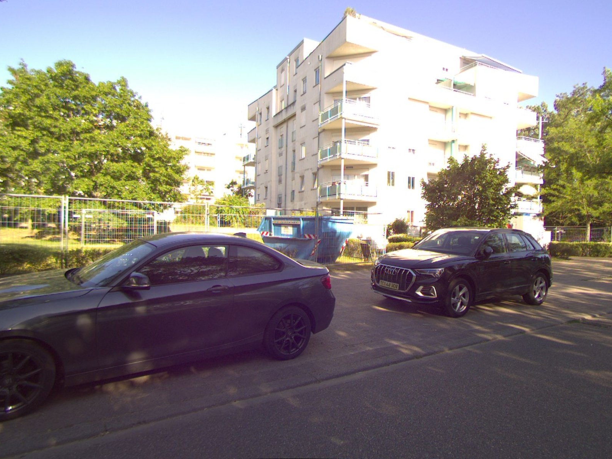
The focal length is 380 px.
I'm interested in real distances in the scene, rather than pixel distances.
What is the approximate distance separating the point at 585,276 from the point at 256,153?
115 ft

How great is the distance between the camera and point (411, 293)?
6.80 m

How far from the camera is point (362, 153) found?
27.4m

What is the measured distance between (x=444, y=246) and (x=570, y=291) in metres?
4.80

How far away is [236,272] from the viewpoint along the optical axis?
14.0ft

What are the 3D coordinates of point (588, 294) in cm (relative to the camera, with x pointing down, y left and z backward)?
(154, -699, -945)

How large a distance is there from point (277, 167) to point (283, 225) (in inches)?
991

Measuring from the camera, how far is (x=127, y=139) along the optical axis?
22.0 m

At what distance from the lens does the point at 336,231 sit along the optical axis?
13962 mm

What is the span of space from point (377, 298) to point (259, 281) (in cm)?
414

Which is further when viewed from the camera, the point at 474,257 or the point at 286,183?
the point at 286,183

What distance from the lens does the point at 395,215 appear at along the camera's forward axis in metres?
24.4

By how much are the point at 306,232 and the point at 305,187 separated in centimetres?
1871

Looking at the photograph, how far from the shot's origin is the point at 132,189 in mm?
22214

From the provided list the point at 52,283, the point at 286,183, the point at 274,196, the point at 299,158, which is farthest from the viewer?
the point at 274,196

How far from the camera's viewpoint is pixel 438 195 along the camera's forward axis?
62.0ft

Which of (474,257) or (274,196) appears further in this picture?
(274,196)

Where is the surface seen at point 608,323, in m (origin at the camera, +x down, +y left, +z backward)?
(1.58, -5.29, -6.69)

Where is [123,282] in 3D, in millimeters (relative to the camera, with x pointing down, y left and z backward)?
(484, 1733, -3533)

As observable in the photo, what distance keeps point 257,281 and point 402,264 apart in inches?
141

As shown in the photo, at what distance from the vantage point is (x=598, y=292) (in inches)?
386

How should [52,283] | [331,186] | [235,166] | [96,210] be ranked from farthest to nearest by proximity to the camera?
[235,166], [331,186], [96,210], [52,283]

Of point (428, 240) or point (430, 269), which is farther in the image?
point (428, 240)
